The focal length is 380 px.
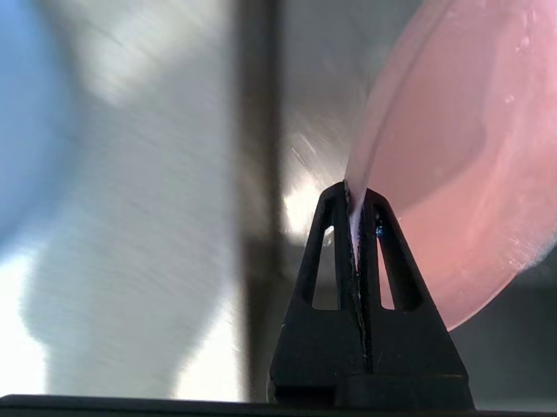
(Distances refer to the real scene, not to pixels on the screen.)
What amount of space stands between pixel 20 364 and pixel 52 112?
0.598ft

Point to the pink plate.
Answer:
(491, 144)

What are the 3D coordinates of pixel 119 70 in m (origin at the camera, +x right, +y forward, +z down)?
(-0.091, 0.226, -0.080)

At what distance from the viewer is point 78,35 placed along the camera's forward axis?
0.220 meters

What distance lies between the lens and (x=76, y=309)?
10.66 inches

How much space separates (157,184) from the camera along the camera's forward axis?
0.805ft

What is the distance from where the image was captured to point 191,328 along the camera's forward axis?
0.273m

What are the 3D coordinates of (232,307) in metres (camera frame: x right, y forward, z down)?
(-0.032, 0.269, 0.070)

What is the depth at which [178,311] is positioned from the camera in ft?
0.885

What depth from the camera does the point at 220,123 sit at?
0.234 meters

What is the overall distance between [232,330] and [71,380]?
0.408ft

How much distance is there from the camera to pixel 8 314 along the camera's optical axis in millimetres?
272

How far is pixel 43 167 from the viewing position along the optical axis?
0.240 m

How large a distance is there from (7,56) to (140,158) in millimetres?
86

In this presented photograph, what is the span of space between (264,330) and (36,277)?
0.518 ft
